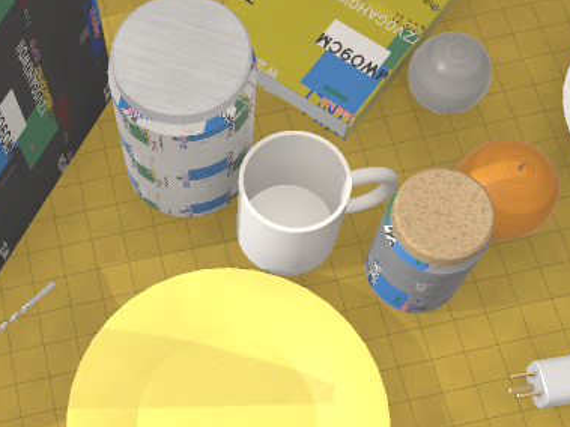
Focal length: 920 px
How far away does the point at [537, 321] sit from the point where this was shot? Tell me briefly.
About 63.6 centimeters.
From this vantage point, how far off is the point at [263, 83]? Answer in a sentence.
It's roughly 69.0 centimeters from the lens.
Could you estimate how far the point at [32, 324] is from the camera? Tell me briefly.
Roughly 61.1 centimeters.
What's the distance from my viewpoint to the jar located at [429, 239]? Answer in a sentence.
That's 54.1 centimeters.
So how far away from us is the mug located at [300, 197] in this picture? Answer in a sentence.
It's roughly 65.6 centimeters from the lens.
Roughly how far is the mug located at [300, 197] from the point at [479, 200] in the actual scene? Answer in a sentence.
They're about 14.5 centimeters apart.
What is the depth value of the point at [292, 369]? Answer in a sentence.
It's about 60.7 centimeters away.
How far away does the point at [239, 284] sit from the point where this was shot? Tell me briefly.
Around 61.6 centimeters.
